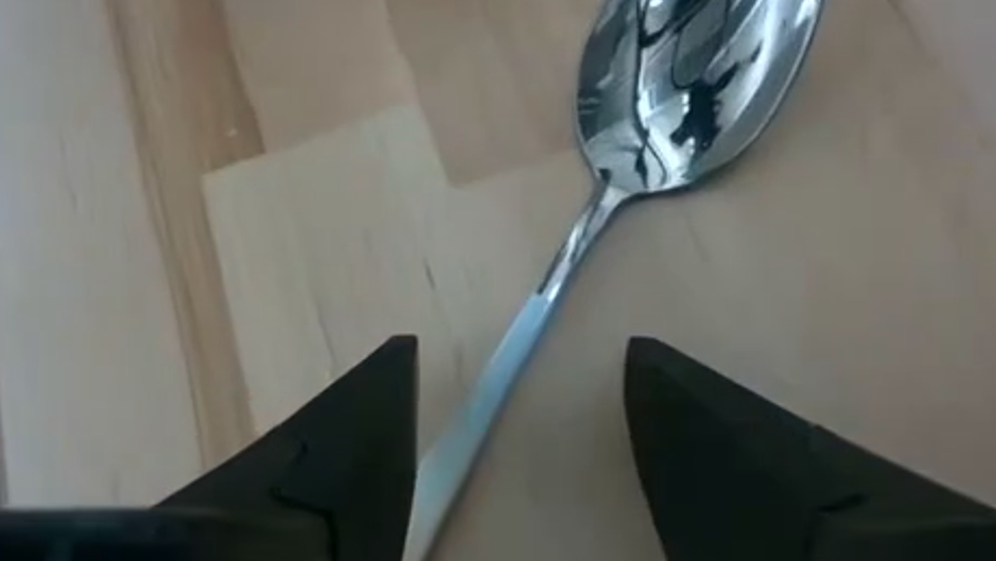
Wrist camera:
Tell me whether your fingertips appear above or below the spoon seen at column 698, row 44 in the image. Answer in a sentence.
In the image, the fingertips are below the spoon seen at column 698, row 44.

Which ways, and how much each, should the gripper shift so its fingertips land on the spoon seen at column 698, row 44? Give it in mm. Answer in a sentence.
In gripper coordinates, the offset from the fingertips to the spoon seen at column 698, row 44 is 28 mm right, 47 mm up and 19 mm forward.

